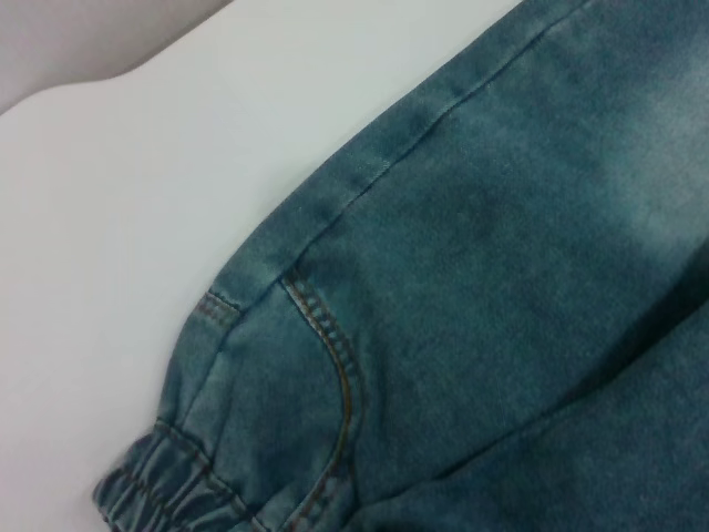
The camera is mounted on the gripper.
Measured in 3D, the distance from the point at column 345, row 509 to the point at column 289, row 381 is 5.5 cm.
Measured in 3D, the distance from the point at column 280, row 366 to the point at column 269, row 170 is 9.4 cm.
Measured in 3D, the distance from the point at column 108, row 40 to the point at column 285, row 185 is 12.7 cm.
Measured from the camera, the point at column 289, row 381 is 28.4 cm away.
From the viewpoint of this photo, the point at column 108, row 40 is 35.0 cm away.
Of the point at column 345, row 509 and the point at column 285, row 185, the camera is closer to the point at column 345, row 509.
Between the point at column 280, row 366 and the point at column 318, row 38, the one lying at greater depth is the point at column 318, row 38.
